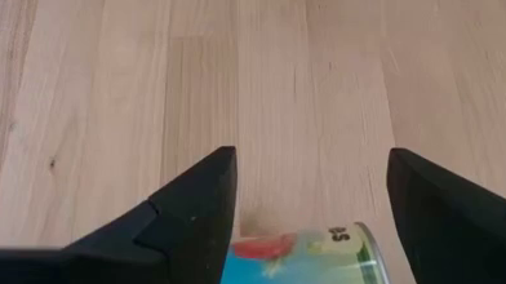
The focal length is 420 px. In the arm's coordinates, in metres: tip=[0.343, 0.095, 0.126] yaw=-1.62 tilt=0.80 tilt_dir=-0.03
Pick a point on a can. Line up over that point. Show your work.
Can: at (306, 278)
Where the gripper would land: (298, 236)
Offset right in the picture ≈ 0.001 m
Offset up in the picture ≈ -0.024 m
Picture right, in the arm's axes = (cos(yaw), sin(yaw)) = (cos(-1.62), sin(-1.62)) = (-0.049, -0.999)
Picture up, in the arm's axes = (-sin(yaw), cos(yaw)) = (0.999, -0.049)
Move = offset right × picture right + offset up × picture up = 0.001 × (-0.049, -0.999) + (-0.024) × (0.999, -0.049) = (-0.024, 0.000) m
New position = tip + move = (0.343, 0.095) + (-0.024, 0.000) = (0.319, 0.095) m
Distance to move = √((-0.024)² + 0.000²) = 0.024 m
Already lined up (within 0.02 m)? 0.024 ≥ 0.02, so no
